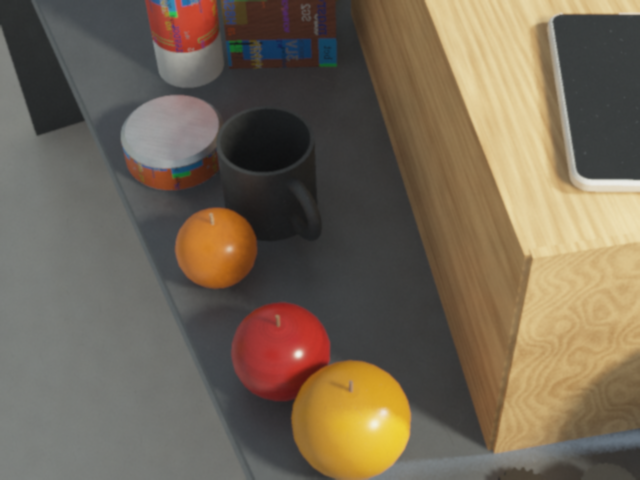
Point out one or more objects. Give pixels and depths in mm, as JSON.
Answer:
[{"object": "can", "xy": [172, 142], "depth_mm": 863}]

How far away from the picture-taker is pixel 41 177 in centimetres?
190.8

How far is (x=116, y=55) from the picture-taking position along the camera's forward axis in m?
0.989

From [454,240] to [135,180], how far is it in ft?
0.982

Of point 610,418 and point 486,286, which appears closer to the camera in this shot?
point 486,286

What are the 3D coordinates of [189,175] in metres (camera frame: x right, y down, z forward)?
(-0.105, -0.052, 0.862)

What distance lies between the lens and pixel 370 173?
0.883 metres

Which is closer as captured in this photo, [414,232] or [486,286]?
[486,286]

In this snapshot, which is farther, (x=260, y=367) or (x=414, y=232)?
(x=414, y=232)

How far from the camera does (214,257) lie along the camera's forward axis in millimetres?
771

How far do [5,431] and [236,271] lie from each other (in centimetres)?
92.9

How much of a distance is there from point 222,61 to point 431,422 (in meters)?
0.407

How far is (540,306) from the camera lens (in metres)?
0.590

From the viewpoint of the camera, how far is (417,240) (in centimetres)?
83.6

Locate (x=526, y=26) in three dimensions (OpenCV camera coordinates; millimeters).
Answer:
(131, -135, 676)

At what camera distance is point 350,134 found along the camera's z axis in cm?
91.3

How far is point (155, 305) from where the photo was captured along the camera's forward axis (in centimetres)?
171.8

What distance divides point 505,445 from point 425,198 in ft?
0.637
